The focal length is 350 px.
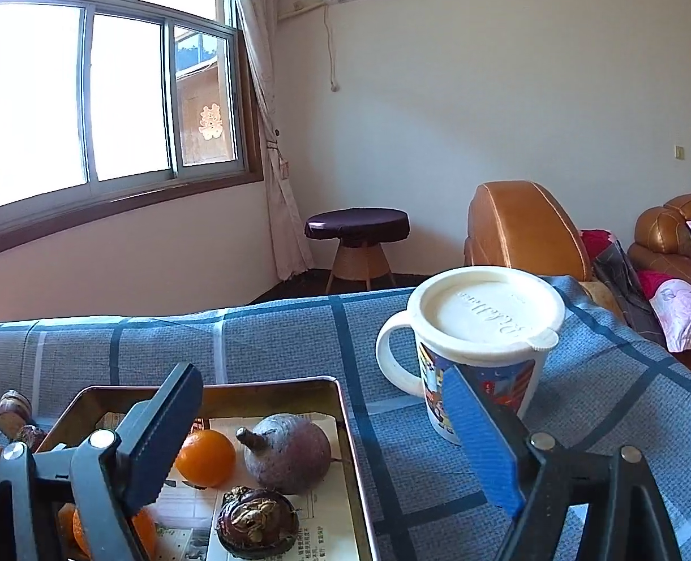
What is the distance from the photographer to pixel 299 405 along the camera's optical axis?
235 mm

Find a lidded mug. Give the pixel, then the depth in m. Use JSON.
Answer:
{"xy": [481, 342], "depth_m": 0.176}

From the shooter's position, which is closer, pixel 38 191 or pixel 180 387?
pixel 180 387

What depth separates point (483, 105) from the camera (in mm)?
1895

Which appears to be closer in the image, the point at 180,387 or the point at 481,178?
the point at 180,387

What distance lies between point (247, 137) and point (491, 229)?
1.638 m

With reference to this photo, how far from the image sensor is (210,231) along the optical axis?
1796mm

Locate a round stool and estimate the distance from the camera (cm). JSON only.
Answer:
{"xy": [357, 226], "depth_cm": 182.9}

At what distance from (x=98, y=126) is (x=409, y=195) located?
6.203 feet

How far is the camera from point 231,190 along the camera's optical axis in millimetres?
1940

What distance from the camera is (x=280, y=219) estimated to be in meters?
2.272

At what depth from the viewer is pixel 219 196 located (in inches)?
72.59

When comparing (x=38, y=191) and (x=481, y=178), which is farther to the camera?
(x=481, y=178)

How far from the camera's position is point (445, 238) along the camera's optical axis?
2287mm

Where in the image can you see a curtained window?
(90, 110)

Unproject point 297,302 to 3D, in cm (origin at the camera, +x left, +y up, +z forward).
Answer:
(4.2, -2.0, 30.9)

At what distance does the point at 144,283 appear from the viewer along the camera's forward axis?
4.551 ft

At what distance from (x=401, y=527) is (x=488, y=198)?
1206 millimetres

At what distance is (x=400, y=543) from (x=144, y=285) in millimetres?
1563

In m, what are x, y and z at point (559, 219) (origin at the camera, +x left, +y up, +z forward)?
(-0.701, 0.194, 0.967)
